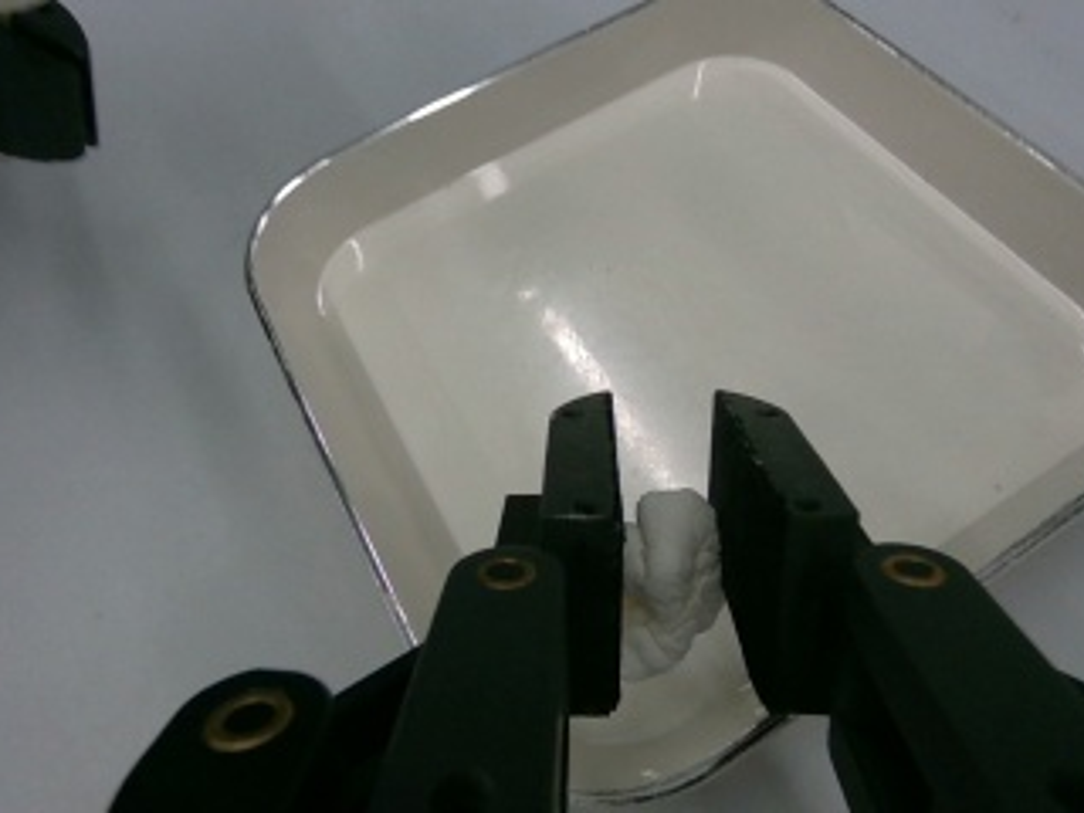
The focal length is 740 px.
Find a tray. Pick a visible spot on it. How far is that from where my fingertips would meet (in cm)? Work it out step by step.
Where the fingertips would meet: pixel (656, 448), depth ≈ 11.2 cm
Tray: pixel (713, 208), depth ≈ 17.1 cm
Ahead = object depth - fingertip depth = 17.1 - 11.2 = 5.9 cm
Right of the fingertips ≈ 1.8 cm
Down from the fingertips ≈ -5.2 cm
Distance = sqrt(ahead^2 + right^2 + down^2) = sqrt(5.9^2 + 1.8^2 + (-5.2)^2) = 8.1 cm
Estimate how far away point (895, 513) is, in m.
0.13
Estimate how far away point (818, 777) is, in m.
0.11
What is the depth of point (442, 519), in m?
0.14
